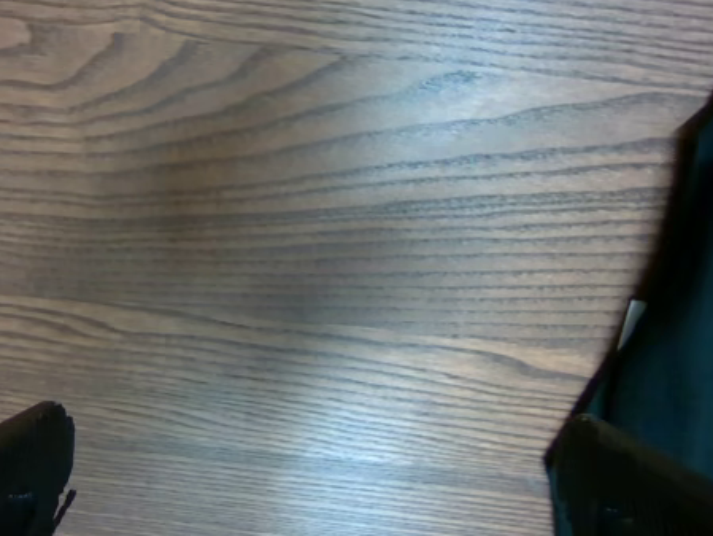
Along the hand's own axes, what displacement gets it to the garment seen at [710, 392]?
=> Right 0.180 meters; down 0.089 meters; forward 0.112 meters
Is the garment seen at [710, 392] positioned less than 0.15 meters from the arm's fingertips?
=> No
